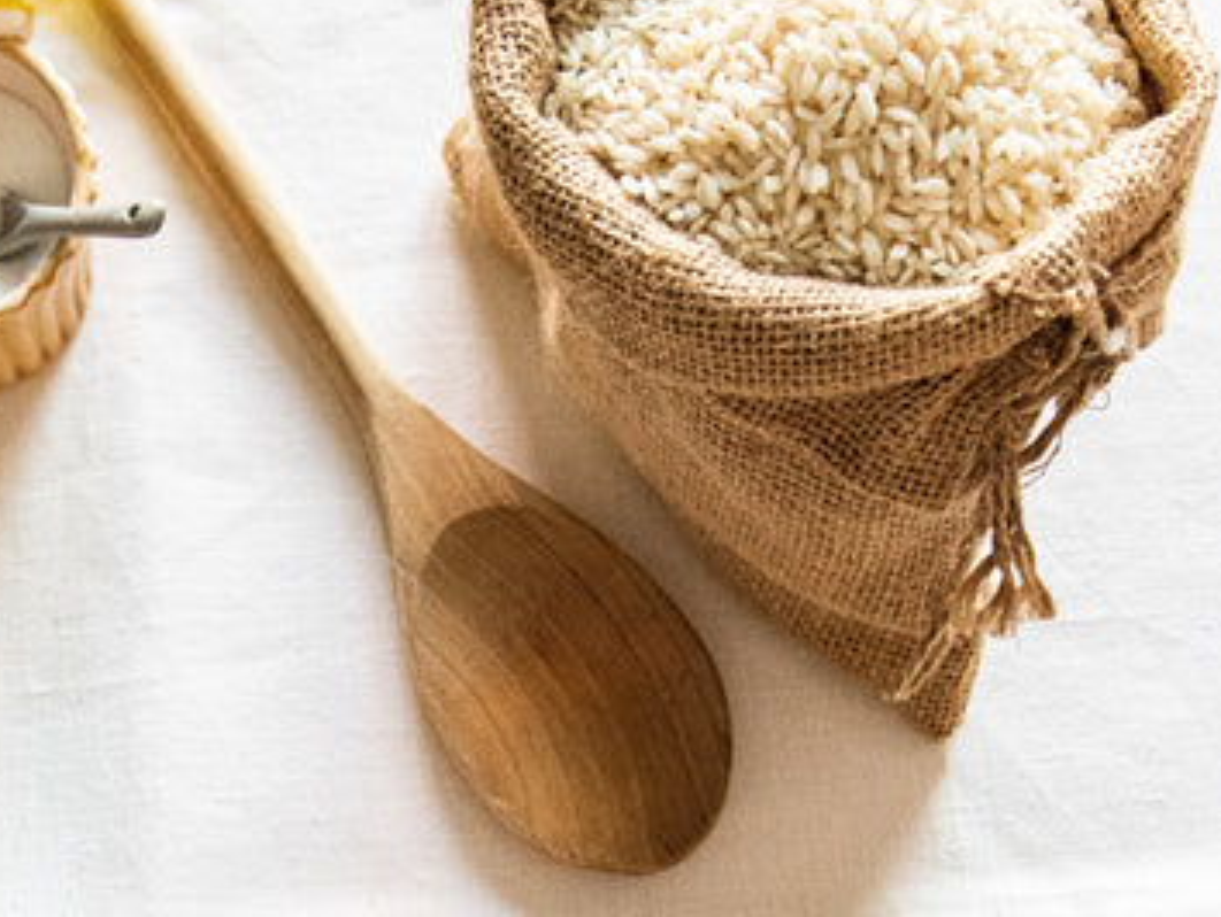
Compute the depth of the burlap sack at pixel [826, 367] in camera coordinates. 47.5 centimetres
